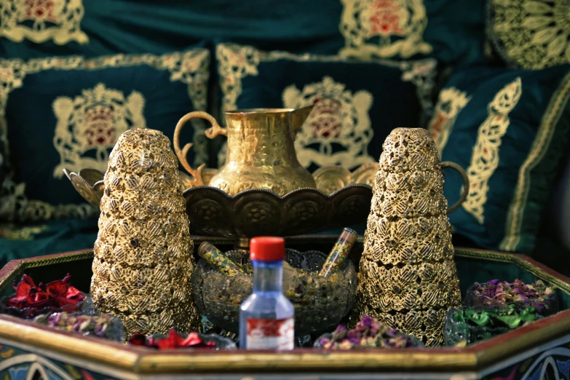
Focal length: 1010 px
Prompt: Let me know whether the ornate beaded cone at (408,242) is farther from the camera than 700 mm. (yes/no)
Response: yes

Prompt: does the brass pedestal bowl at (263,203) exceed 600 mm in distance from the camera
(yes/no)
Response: yes

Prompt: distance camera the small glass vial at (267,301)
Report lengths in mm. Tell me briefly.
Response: Roughly 1025 mm from the viewpoint.

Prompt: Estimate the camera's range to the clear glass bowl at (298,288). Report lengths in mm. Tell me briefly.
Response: Depth: 1108 mm.

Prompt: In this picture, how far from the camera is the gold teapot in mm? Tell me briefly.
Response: Looks like 1284 mm.

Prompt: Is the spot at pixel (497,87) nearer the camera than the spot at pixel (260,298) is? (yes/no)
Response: no

